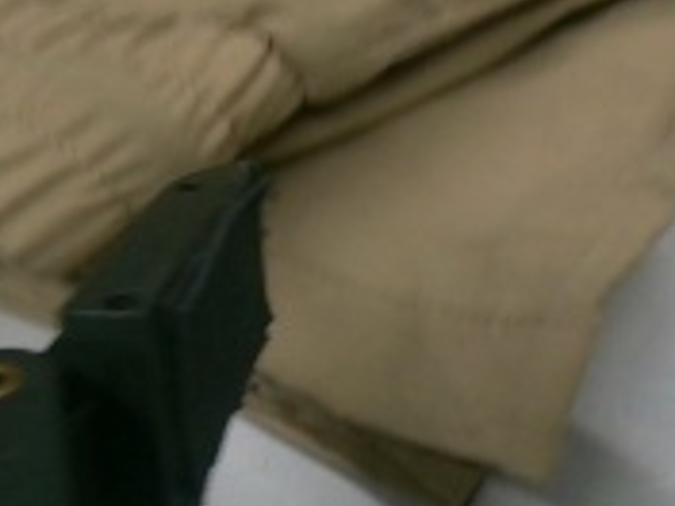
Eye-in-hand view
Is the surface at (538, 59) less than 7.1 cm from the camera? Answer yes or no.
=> No.
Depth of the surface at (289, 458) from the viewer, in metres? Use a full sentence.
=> In camera coordinates, the surface at (289, 458) has a depth of 0.117 m.
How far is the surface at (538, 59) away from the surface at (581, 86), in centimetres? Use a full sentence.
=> The 3D distance between the surface at (538, 59) and the surface at (581, 86) comes to 1.1 cm.
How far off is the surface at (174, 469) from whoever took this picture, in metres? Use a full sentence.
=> The estimated depth of the surface at (174, 469) from the camera is 0.075 m.
